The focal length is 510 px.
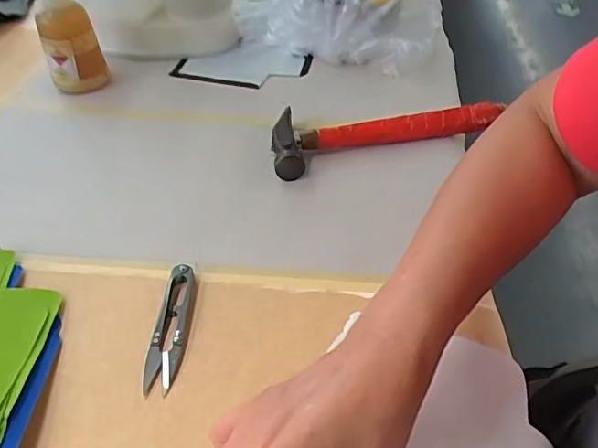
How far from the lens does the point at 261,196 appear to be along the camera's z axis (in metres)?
0.472

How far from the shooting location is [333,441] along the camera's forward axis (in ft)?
0.746

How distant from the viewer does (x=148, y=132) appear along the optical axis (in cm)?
55.2

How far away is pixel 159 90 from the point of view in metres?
0.661

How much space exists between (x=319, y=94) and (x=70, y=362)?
1.380 ft

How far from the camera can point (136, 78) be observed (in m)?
0.665

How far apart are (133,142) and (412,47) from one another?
0.337m

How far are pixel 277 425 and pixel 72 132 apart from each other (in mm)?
398

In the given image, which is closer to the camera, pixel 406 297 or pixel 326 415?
pixel 326 415

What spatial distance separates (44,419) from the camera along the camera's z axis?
322mm

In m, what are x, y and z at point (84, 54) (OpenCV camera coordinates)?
(-0.242, -0.191, 0.581)

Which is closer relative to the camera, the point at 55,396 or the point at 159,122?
the point at 55,396

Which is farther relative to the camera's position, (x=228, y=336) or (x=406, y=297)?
(x=228, y=336)

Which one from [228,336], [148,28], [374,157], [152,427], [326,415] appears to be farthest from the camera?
[148,28]

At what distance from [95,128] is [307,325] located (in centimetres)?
32.5

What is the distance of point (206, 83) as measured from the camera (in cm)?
62.7

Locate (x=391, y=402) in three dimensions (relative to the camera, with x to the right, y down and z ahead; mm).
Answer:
(43, 83, 238)

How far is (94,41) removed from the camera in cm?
58.6

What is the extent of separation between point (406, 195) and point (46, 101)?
41.7 centimetres

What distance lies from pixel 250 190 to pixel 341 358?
0.249 meters

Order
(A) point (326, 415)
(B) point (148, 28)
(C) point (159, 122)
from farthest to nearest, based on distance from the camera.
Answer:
1. (B) point (148, 28)
2. (C) point (159, 122)
3. (A) point (326, 415)

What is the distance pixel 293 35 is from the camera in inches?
25.20

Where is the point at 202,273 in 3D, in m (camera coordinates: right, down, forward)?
(-0.076, 0.039, 0.407)
